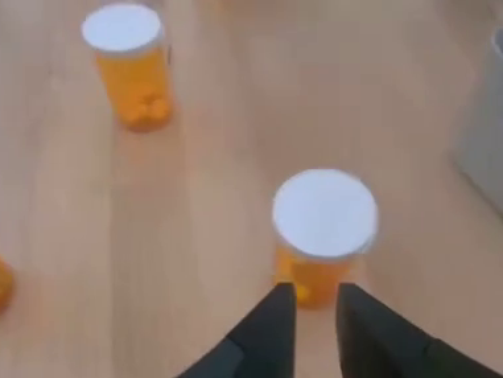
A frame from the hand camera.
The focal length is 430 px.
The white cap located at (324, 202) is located 89 mm from the end effector's fingertips.
